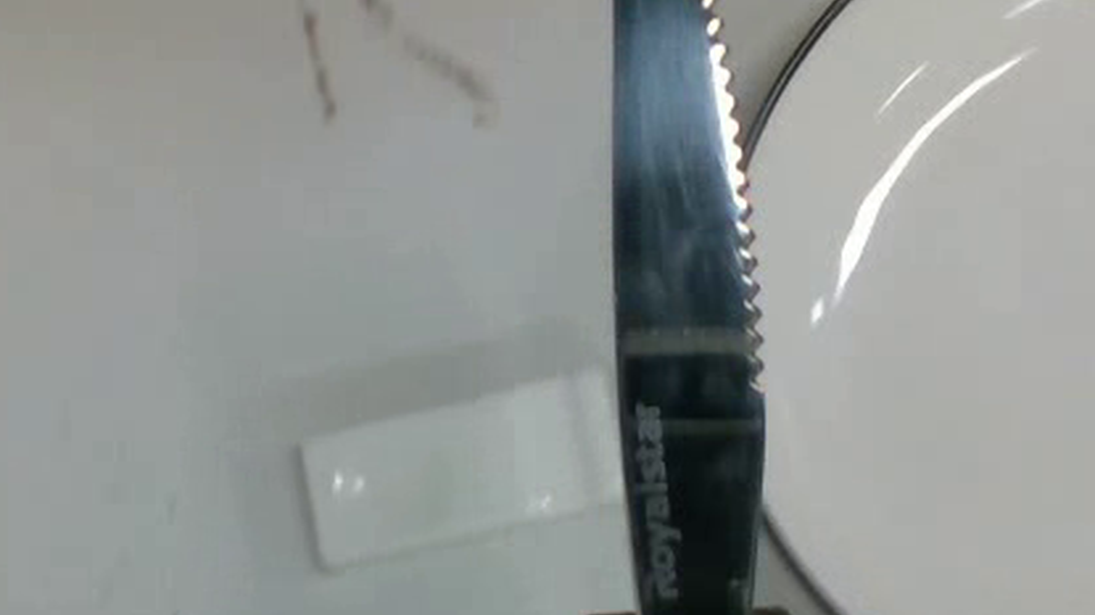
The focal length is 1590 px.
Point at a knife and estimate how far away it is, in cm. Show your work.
Pixel: (689, 405)
Edge pixels: (615, 294), (754, 285)
Apparent span = sqrt((754 - 615)**2 + (294 - 285)**2) = 139 px
Real span ~ 1.5 cm
Depth = focal length * real span / apparent span = 1590 * 1.5 / 139 = 17.2 cm
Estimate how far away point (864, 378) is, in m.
0.346
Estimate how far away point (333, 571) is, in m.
0.377
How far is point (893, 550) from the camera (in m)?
0.343
